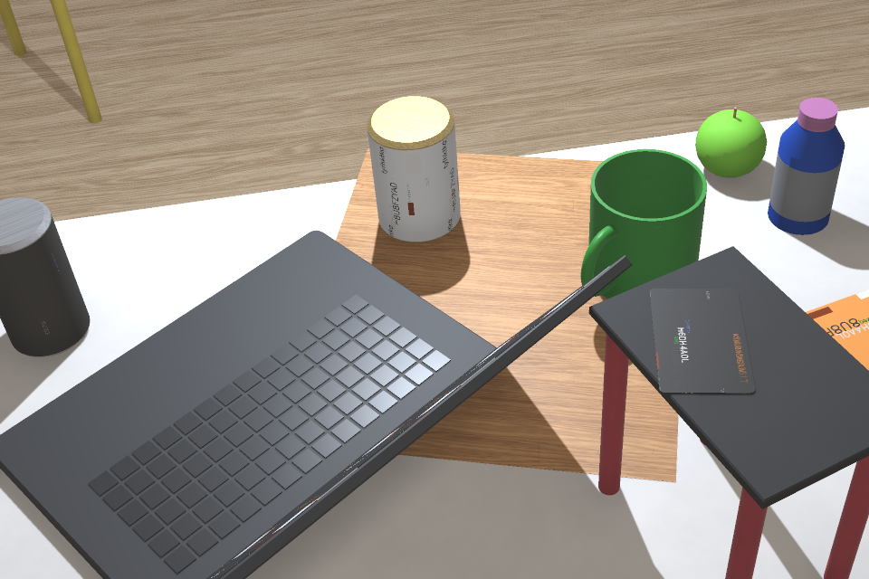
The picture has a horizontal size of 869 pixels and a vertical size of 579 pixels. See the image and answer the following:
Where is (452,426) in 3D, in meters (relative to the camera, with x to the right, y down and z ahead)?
(0.013, 0.103, 0.895)

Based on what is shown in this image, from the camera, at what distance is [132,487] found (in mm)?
857

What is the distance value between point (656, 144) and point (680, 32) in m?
1.68

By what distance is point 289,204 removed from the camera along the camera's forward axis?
3.606ft

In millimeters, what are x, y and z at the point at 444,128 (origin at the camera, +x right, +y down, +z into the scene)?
(9, -134, 984)

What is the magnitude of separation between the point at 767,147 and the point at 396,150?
0.37 metres

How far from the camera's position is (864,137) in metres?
1.12

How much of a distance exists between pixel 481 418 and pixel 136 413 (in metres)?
0.26

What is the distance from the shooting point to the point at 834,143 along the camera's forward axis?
3.178 ft

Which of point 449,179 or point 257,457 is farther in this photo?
point 449,179

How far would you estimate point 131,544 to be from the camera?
82.2 cm

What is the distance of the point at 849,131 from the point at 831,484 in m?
0.42

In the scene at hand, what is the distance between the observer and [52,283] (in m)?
0.93

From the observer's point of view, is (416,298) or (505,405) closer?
(505,405)

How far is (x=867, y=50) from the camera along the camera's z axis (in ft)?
8.56

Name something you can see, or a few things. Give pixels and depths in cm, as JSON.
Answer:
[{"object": "can", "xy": [415, 168], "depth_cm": 98.6}]

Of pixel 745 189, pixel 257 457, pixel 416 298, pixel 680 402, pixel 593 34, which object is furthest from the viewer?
pixel 593 34

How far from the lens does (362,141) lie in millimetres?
2486
